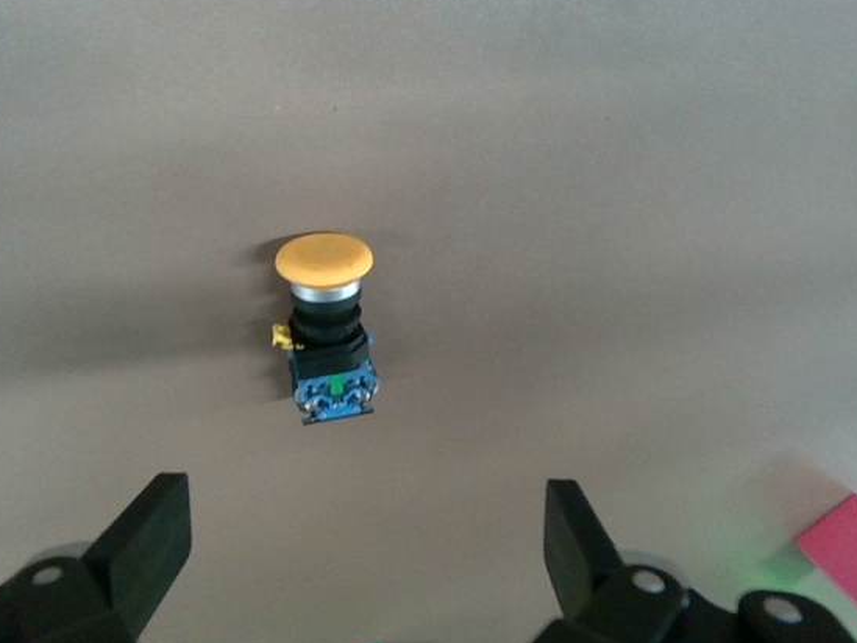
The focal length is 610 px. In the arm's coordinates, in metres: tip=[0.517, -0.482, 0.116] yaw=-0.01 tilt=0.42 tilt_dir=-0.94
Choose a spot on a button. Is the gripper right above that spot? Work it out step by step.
Button: at (325, 325)
Going straight down, the gripper lands at: (320, 345)
Error right in the image ≈ 0.003 m
Error up in the image ≈ 0.010 m
Image right, in the arm's axes = (cos(yaw), sin(yaw)) = (cos(-0.01), sin(-0.01)) = (1.000, -0.010)
Image up, in the arm's axes = (-sin(yaw), cos(yaw)) = (0.010, 1.000)
Move = error right × image right + error up × image up = 0.003 × (1.000, -0.010) + 0.010 × (0.010, 1.000) = (0.003, 0.010) m
Goal = tip + move = (0.517, -0.482) + (0.003, 0.010) = (0.520, -0.472) m
Distance to move = √(0.003² + 0.010²) = 0.010 m
Lined up (within 0.02 m)? 0.010 < 0.02, so yes
